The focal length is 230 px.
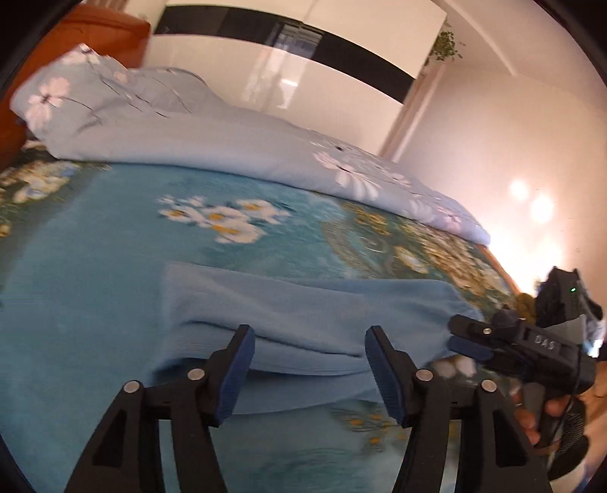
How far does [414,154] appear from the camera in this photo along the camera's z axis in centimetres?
283.1

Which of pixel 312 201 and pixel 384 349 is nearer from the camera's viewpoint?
pixel 384 349

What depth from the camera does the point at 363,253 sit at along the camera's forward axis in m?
0.420

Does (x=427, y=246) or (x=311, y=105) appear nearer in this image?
(x=427, y=246)

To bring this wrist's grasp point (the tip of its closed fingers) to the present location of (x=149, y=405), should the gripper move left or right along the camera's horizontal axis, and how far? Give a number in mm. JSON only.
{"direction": "left", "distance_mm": 56}

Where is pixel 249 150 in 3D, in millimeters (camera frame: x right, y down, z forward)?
(-138, -276, 490)

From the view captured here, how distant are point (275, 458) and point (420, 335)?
0.752ft

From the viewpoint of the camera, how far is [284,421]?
0.163 metres

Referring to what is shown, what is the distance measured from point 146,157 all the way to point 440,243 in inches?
33.33

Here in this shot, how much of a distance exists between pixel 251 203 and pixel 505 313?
20.66 inches

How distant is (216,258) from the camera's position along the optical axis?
0.939 ft

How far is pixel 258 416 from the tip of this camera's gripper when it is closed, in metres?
0.099

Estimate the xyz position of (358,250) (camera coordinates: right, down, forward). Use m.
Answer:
(0.092, -0.031, 0.420)

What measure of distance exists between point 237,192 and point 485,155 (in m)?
2.691

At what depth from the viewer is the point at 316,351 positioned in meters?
0.200

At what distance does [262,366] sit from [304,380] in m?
0.044

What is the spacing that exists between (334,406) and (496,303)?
60.9 centimetres

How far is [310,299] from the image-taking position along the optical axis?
0.830ft

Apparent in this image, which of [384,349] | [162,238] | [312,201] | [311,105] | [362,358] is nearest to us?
[384,349]

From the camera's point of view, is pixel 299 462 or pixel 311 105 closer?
pixel 299 462

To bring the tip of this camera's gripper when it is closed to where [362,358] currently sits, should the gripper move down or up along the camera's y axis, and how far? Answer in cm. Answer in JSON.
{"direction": "down", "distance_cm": 5.4}

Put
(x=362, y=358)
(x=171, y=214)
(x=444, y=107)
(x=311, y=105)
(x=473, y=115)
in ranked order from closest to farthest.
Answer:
(x=362, y=358) < (x=171, y=214) < (x=311, y=105) < (x=473, y=115) < (x=444, y=107)

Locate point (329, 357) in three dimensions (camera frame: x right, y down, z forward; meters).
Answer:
(0.020, 0.080, 0.198)

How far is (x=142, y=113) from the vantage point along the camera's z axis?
480mm

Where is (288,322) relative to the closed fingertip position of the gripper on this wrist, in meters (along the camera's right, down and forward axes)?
(-0.018, 0.016, 0.083)

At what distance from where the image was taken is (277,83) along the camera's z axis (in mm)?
1282

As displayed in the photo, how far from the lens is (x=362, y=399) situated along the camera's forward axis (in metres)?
0.198
